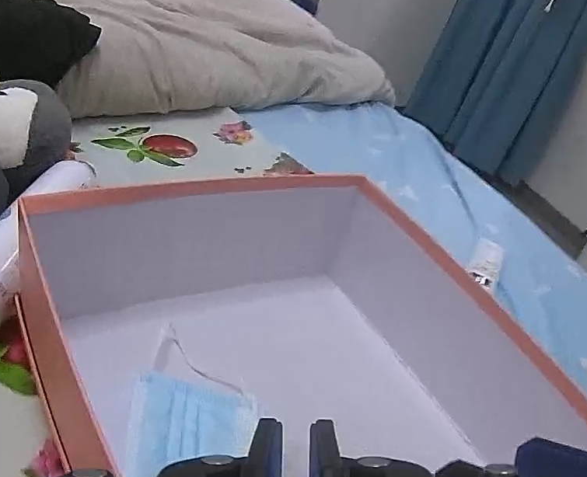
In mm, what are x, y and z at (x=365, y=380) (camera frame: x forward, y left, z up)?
(487, -61, -121)

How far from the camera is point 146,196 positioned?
0.426 metres

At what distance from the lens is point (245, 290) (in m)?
0.538

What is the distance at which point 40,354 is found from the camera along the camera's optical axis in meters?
0.351

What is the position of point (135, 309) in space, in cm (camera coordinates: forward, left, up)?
(47.8, 13.4, -5.9)

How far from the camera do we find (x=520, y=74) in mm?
2226

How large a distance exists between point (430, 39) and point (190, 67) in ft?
6.334

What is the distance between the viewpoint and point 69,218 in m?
0.394

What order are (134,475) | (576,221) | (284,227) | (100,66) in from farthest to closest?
(576,221) → (100,66) → (284,227) → (134,475)

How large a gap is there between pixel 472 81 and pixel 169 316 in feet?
7.642

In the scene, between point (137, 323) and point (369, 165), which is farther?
point (369, 165)

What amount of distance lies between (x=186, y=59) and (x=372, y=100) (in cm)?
42.8

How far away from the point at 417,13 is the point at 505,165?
75.9 centimetres

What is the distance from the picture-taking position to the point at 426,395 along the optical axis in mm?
491

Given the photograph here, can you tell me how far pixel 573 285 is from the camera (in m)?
0.764

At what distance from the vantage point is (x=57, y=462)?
345 millimetres

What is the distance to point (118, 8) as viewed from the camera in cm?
83.7

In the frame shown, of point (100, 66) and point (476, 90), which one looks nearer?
point (100, 66)

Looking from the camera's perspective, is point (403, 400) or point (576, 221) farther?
point (576, 221)

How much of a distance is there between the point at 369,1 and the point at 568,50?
2.712 ft

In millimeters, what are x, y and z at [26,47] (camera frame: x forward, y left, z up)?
(573, 293, 217)

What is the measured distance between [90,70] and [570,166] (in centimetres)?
216.1

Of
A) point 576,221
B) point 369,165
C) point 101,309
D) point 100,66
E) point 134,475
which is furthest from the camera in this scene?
point 576,221
